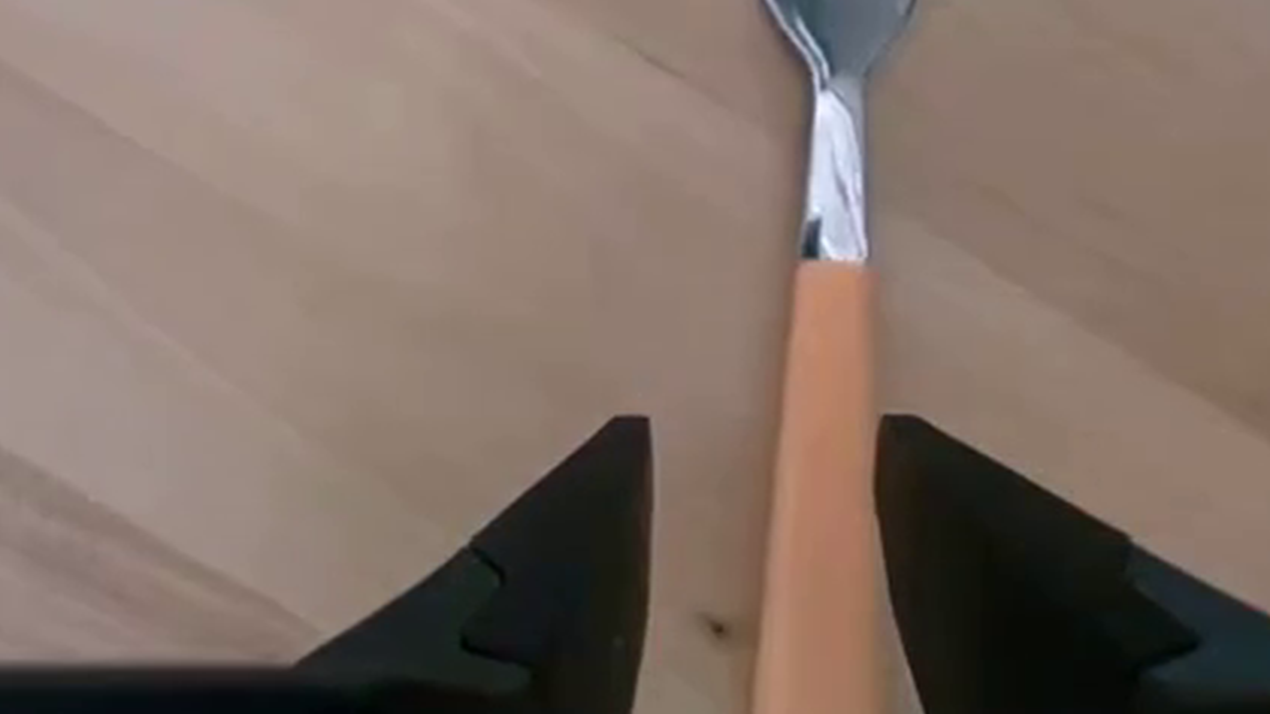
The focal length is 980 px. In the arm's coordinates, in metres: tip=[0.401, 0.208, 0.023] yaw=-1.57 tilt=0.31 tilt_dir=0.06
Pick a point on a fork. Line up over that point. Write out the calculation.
Fork: pixel (823, 437)
Going straight down, the gripper lands at: (759, 396)
Gap right in the picture ≈ 0.009 m
Gap up in the picture ≈ -0.005 m
Picture right, in the arm's axes = (cos(yaw), sin(yaw)) = (cos(-1.57), sin(-1.57)) = (0.001, -1.000)
Picture up, in the arm's axes = (-sin(yaw), cos(yaw)) = (1.000, 0.001)
Move = gap right × picture right + gap up × picture up = 0.009 × (0.001, -1.000) + (-0.005) × (1.000, 0.001) = (-0.005, -0.009) m
Target = tip + move = (0.401, 0.208) + (-0.005, -0.009) = (0.396, 0.199) m
Length of the move = √((-0.005)² + (-0.009)²) = 0.010 m
Lined up before moving (within 0.02 m)? 0.010 < 0.02, so yes
